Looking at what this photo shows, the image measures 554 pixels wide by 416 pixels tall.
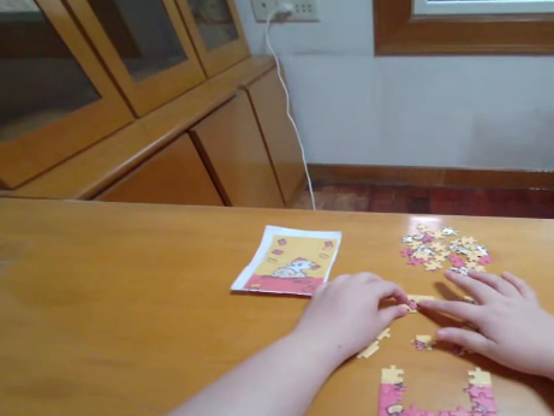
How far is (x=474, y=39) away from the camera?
4.773ft

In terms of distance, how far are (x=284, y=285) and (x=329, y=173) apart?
66.13 inches

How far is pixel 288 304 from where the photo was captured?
1.408ft

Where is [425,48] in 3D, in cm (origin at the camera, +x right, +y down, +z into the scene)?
(57.8, -80.6, 150.0)

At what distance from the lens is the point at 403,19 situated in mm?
1458

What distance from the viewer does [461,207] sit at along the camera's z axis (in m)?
1.679

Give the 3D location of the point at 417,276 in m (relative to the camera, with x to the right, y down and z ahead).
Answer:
(0.167, 0.107, 0.418)

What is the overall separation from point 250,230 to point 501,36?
151.1cm

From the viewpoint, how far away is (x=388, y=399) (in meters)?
0.288

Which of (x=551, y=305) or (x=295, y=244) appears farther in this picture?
(x=295, y=244)

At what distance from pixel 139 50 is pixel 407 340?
6.397 ft

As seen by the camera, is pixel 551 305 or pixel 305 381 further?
pixel 551 305

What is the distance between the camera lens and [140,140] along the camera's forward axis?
1.002 meters

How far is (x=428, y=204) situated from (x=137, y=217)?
57.87 inches

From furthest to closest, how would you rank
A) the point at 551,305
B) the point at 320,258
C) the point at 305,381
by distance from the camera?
the point at 320,258 → the point at 551,305 → the point at 305,381

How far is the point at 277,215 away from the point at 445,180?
1.495m

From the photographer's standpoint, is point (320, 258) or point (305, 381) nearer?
point (305, 381)

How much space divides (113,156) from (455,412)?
885 mm

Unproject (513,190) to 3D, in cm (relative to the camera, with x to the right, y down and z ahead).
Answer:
(112.8, -12.7, 164.0)

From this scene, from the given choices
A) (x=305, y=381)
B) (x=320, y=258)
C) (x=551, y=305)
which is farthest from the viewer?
(x=320, y=258)

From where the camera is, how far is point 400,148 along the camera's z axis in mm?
1824

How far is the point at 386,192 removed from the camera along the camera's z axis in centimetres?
190.4

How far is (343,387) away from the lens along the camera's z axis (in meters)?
0.308
